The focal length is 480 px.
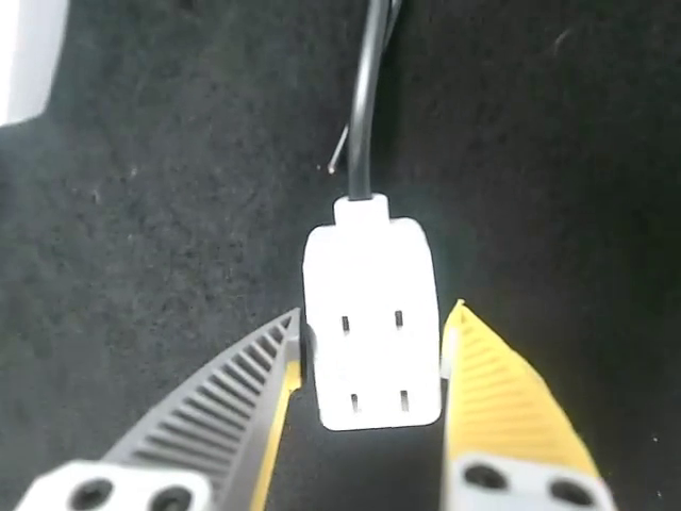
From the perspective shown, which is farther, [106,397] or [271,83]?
[106,397]

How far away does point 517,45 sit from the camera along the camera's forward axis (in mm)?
106

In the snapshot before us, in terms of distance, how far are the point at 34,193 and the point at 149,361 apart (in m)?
0.053

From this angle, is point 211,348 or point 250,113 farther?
point 211,348

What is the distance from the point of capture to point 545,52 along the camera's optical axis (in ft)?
0.350

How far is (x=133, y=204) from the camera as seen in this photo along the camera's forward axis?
0.394 ft

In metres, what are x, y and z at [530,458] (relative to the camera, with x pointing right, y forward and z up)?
(0.033, 0.079, -0.034)

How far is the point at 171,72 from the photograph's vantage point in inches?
4.27

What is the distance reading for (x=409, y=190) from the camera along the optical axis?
119 millimetres

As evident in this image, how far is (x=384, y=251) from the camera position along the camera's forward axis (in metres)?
0.106

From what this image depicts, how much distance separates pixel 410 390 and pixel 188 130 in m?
0.079

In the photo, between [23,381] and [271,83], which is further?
[23,381]

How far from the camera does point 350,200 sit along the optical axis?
107mm

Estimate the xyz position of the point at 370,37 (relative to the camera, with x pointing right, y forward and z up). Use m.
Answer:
(0.009, 0.100, 0.044)

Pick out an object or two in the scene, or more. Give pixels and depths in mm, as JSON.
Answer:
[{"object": "white outlet socket", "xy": [367, 273], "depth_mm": 105}]

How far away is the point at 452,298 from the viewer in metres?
0.129

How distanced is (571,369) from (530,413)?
59 mm
